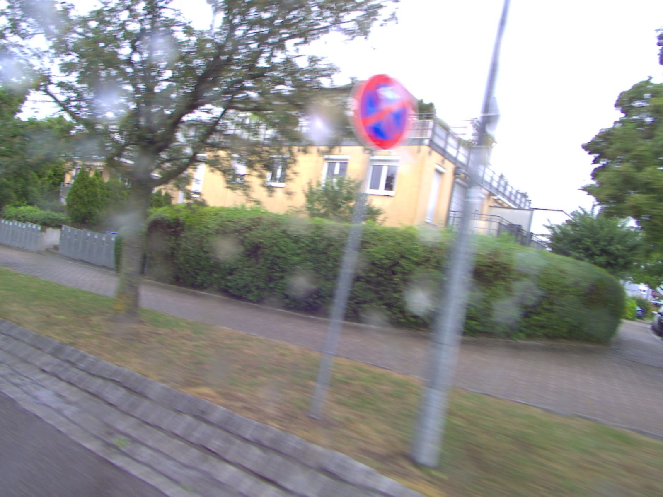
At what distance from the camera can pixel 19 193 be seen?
11607mm

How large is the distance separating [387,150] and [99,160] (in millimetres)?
5176

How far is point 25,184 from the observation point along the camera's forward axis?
11.6 meters

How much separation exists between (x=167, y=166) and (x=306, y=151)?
3742mm

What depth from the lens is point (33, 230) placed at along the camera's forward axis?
1859 cm

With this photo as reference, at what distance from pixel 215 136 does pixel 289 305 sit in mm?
6005

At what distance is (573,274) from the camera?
886cm

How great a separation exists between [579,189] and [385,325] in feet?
27.9

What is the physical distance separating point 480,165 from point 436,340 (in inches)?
236

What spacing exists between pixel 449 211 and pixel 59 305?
47.2 ft

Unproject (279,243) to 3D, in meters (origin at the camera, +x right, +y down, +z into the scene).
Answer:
(-1.30, -0.11, 10.02)

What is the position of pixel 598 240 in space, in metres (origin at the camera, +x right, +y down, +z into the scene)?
(15.62, -0.47, 24.47)

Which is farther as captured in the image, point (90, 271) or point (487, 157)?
point (90, 271)

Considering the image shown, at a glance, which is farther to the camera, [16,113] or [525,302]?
[16,113]

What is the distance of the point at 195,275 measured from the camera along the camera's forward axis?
11.6 meters

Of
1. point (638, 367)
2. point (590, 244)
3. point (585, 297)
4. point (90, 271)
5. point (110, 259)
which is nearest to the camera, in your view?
point (638, 367)

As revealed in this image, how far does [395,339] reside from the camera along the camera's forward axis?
8.00 meters

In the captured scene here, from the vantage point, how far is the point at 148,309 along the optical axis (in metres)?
8.33

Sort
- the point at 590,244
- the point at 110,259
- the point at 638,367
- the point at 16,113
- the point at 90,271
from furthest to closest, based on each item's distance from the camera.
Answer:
1. the point at 590,244
2. the point at 110,259
3. the point at 90,271
4. the point at 16,113
5. the point at 638,367

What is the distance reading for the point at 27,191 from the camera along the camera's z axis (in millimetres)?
11529

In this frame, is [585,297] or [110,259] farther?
[110,259]

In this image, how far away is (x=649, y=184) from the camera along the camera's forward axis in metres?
8.10

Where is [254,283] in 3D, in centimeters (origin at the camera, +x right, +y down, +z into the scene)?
(-199, 87, 1041)
